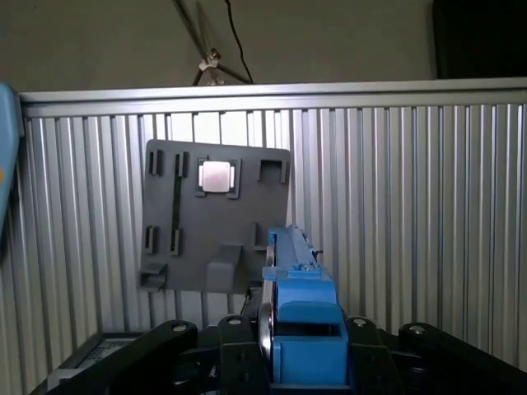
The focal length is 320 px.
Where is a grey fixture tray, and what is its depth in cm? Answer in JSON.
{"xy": [215, 199], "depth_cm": 46.3}
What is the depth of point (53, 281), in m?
0.475
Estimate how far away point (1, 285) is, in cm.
47.4
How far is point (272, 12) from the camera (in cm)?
122.4
